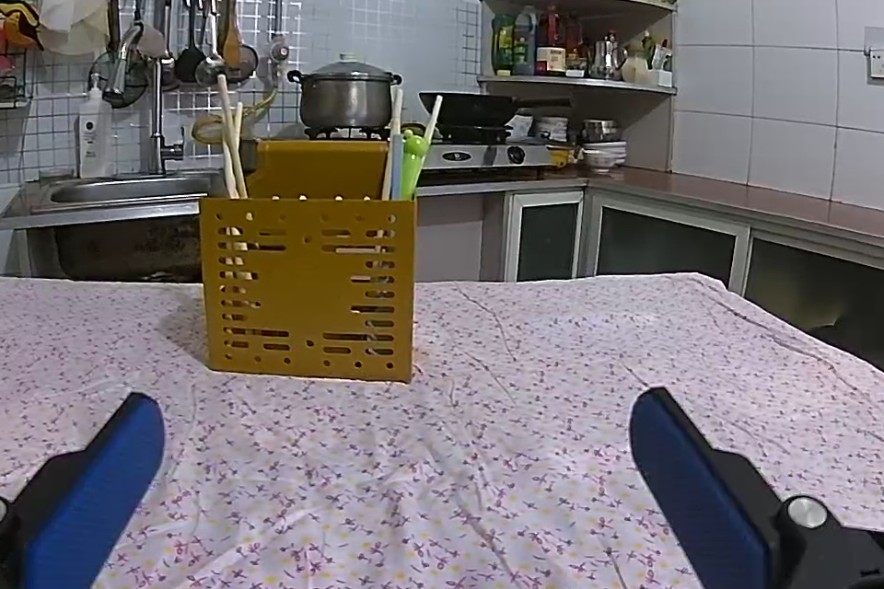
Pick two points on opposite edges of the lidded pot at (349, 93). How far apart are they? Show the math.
Actual size ≈ 23.1 cm
Edges: (300, 97), (391, 94)
Size in pixels = √((391 − 300)² + (97 − 94)²) = 91 px
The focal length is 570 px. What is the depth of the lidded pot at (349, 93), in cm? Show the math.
Distance = focal length × actual size ÷ size in pixels = 570 × 23.1 ÷ 91 = 144.7 cm
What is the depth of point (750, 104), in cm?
160.9
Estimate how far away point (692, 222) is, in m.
1.305
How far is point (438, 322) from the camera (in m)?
0.495
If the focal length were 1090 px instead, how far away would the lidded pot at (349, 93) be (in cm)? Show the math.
Distance = focal length × actual size ÷ size in pixels = 1090 × 23.1 ÷ 91 = 276.7 cm
